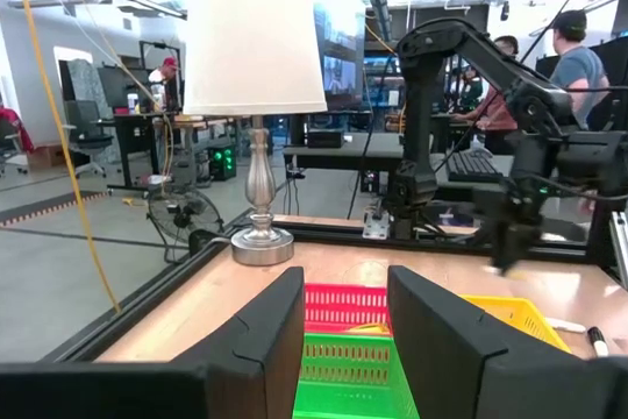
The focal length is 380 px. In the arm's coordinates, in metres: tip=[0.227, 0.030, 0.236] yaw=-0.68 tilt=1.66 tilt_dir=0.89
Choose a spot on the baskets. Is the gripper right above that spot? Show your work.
Baskets: pixel (341, 348)
Spot straight below the gripper: below the picture
Offset right in the picture: about 0.026 m
Offset up in the picture: about 0.254 m
Picture right, in the arm's axes = (cos(yaw), sin(yaw)) = (cos(-0.68), sin(-0.68)) = (0.778, -0.629)
Picture up, in the arm's axes = (-sin(yaw), cos(yaw)) = (0.629, 0.778)
Move = offset right * picture right + offset up * picture up = 0.026 * (0.778, -0.629) + 0.254 * (0.629, 0.778) = (0.180, 0.181) m
Goal = tip + move = (0.227, 0.030) + (0.180, 0.181) = (0.407, 0.211) m
Distance to move = sqrt(0.180^2 + 0.181^2) = 0.255 m
Lined up (within 0.02 m)? 0.255 >= 0.02, so no
